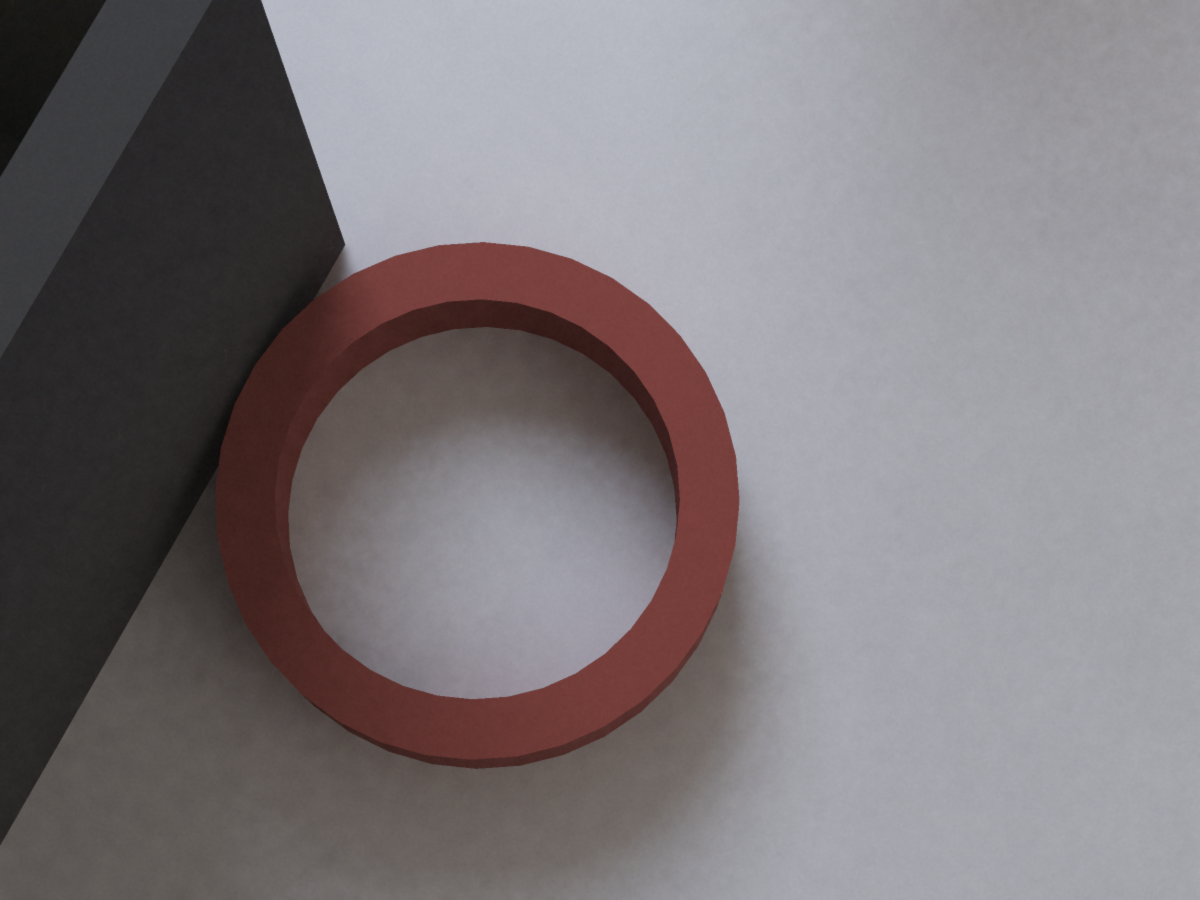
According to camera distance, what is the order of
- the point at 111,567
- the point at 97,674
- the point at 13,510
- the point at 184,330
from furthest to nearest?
the point at 97,674, the point at 111,567, the point at 184,330, the point at 13,510

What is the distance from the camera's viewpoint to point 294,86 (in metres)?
0.586

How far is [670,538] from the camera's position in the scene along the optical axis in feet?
1.870

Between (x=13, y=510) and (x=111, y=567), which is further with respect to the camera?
(x=111, y=567)

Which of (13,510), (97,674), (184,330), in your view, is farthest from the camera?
(97,674)

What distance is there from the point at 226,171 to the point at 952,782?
0.632ft

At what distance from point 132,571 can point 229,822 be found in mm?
53

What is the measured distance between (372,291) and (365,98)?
0.052 m

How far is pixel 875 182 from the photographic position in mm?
583

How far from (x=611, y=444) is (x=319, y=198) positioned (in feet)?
0.258

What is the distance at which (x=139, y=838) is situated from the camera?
1.836 feet

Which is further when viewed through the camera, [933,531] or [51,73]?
[933,531]

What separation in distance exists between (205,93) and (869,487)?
0.618ft

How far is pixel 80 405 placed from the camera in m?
0.454

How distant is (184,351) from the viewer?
50.0 cm

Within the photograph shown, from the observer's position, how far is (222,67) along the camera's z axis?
434 millimetres

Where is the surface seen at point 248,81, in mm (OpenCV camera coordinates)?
(-54, -57, 451)

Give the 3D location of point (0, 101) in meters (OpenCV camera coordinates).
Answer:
(-0.113, -0.066, 0.549)

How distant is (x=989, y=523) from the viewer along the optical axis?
0.570 metres

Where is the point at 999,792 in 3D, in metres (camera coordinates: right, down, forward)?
(0.077, 0.066, 0.561)

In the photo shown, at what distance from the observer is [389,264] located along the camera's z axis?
1.821 feet

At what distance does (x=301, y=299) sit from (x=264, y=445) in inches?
1.36
